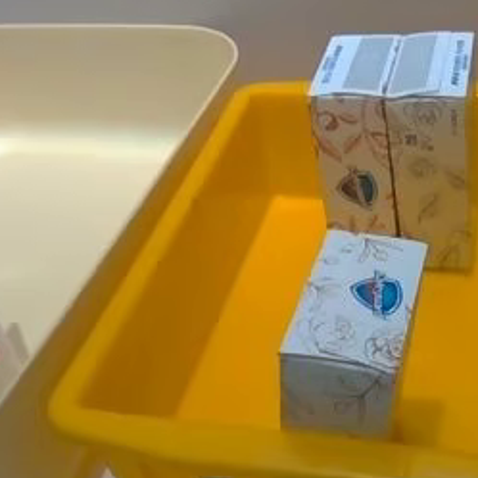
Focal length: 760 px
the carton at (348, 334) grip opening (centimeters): 3.6
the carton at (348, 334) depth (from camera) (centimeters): 22.4
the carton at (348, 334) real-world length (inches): 2.6
